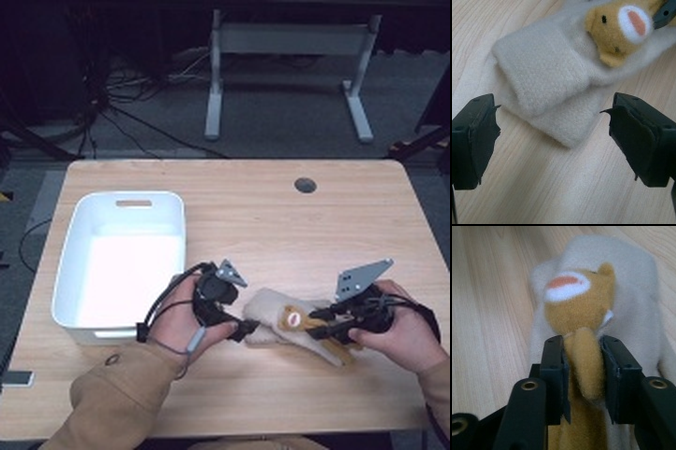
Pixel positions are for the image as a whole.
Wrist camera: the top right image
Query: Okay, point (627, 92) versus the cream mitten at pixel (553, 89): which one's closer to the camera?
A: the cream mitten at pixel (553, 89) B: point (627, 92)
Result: A
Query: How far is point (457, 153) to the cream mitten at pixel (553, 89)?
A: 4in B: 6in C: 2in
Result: A
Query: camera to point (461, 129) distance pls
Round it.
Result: 3in
